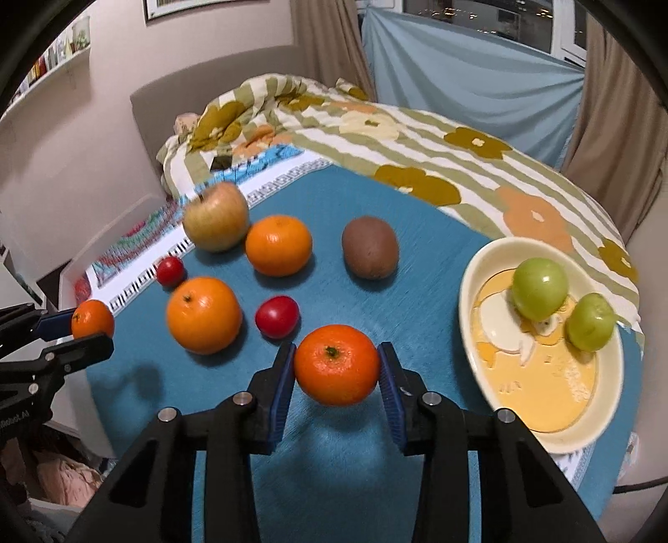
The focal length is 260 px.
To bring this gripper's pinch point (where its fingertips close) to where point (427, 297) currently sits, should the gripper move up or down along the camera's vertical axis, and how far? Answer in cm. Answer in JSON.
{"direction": "up", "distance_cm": 2.6}

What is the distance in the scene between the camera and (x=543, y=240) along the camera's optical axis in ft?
1.652

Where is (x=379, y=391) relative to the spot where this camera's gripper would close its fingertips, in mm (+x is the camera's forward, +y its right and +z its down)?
(36, 30, 37)

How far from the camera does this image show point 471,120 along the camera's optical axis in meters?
1.060

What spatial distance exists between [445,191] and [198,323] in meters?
0.652

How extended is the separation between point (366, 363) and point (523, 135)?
153.7 centimetres

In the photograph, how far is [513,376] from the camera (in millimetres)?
155

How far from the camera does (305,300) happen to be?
21.4 cm

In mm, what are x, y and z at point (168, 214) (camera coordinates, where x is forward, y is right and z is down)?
(307, -242, -104)

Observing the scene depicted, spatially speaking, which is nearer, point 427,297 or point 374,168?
point 427,297

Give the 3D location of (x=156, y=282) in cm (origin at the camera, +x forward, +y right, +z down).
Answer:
(23.5, -19.7, -0.3)

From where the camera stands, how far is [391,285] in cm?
21.9

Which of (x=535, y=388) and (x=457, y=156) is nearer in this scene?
(x=535, y=388)

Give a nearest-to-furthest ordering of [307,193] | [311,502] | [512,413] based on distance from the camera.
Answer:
[512,413] < [311,502] < [307,193]

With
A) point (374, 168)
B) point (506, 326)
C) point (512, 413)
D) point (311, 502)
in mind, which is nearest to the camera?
point (512, 413)

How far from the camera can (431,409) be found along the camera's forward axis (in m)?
0.071

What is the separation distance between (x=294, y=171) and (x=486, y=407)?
36.7 cm

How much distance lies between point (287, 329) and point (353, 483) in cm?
11.9

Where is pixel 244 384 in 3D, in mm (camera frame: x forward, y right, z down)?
(171, -67, 73)

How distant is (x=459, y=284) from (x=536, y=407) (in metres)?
0.133

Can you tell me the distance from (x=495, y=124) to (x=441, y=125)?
0.450 metres

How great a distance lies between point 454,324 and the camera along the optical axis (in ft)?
0.630

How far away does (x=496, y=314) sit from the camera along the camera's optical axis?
18.8cm

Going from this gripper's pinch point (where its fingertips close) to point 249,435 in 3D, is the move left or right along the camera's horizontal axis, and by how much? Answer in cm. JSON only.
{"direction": "left", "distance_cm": 2.7}

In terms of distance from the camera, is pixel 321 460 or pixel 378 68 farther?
pixel 378 68

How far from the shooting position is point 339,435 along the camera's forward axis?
14.9 cm

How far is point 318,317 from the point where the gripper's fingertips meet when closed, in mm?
76
